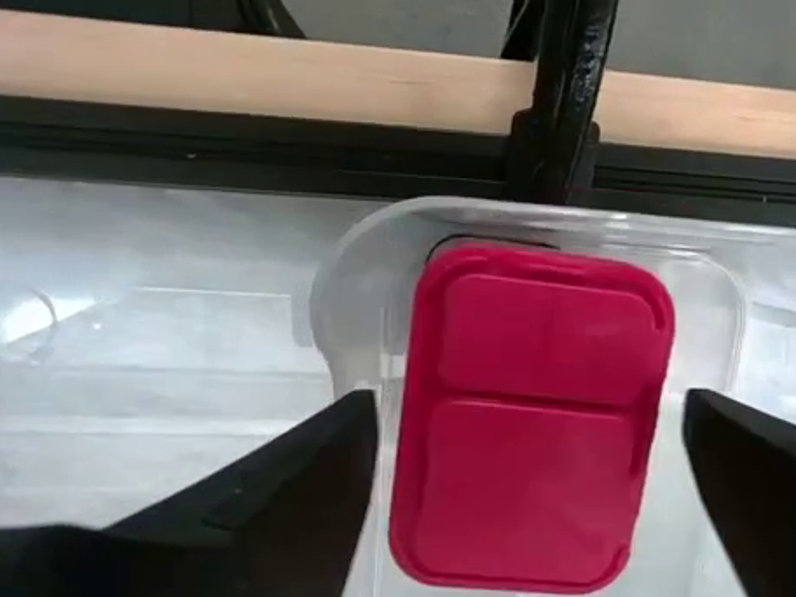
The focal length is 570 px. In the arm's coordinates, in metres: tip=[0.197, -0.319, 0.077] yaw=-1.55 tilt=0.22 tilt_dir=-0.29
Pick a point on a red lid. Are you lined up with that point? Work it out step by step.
Red lid: at (540, 323)
Spot straight below the gripper: (538, 413)
Offset right in the image ≈ -0.001 m
Offset up in the image ≈ 0.018 m
Image right, in the arm's axes = (cos(yaw), sin(yaw)) = (cos(-1.55), sin(-1.55)) = (0.021, -1.000)
Image up, in the arm's axes = (-sin(yaw), cos(yaw)) = (1.000, 0.021)
Move = offset right * image right + offset up * image up = -0.001 * (0.021, -1.000) + 0.018 * (1.000, 0.021) = (0.018, 0.001) m
Goal = tip + move = (0.197, -0.319) + (0.018, 0.001) = (0.215, -0.318) m
Distance to move = sqrt(0.018^2 + 0.001^2) = 0.018 m
Lined up (within 0.02 m)? 0.018 < 0.02, so yes
